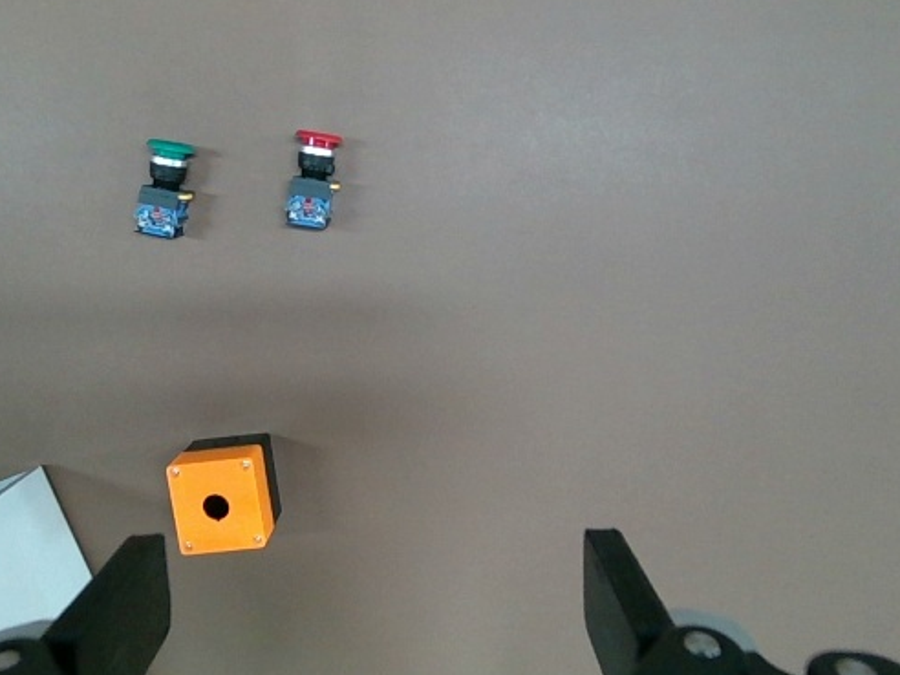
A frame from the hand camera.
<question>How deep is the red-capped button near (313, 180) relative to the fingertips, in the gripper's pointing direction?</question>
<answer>16.8 inches</answer>
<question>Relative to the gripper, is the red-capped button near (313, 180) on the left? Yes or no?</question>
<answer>yes</answer>
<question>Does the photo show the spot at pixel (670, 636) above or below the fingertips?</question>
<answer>below</answer>
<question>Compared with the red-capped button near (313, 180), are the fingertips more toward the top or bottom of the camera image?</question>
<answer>bottom</answer>
